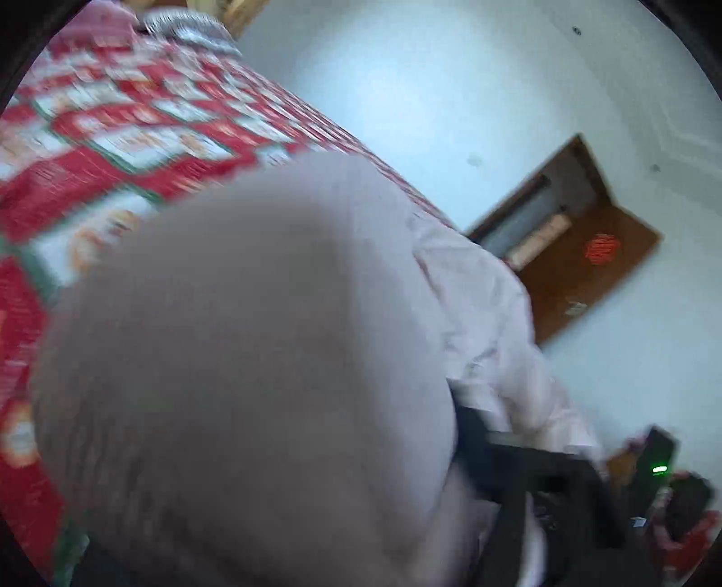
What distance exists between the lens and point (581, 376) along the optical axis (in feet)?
4.92

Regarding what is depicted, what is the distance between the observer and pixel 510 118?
1.60 meters

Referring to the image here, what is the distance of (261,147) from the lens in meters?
0.27

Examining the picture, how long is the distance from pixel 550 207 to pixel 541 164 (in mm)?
2101

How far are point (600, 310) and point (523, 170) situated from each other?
1319 mm

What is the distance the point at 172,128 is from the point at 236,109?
0.19m

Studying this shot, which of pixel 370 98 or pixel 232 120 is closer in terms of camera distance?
pixel 232 120

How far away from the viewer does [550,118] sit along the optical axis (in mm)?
1504

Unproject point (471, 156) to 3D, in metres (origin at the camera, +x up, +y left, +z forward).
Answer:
(1.223, -0.861, 1.856)

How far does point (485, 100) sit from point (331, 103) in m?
1.19

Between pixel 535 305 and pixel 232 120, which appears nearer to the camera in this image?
pixel 232 120

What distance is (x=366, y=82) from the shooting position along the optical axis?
1.55 meters

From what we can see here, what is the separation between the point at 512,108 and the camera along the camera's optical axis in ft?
5.05

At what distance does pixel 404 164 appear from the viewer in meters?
1.94

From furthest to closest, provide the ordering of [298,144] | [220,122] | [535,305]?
[535,305]
[298,144]
[220,122]

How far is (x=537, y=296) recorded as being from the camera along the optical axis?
215.8 cm

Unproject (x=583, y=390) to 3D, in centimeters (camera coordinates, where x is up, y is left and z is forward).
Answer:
(-55.5, -153.2, 142.5)
